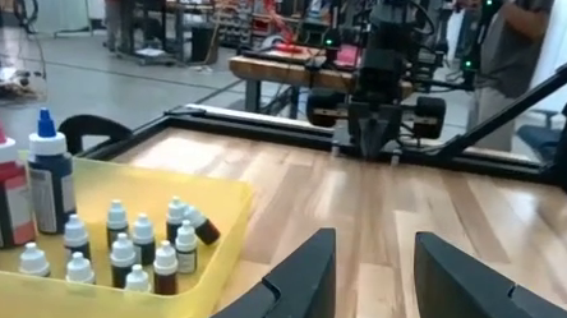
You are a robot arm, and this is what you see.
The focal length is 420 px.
Query: In gripper coordinates, how is the white nozzle at [79, 267] offset from the fingertips? A rough figure will do.
Result: 8 inches to the left; 4 inches down; 6 inches forward
Query: What distance separates the bottle at [0, 169] from the camera? A rough figure will do.
Result: ~13 inches
Query: right shift needed to reach the bottle at [0, 169]? (Y/N)
Result: N
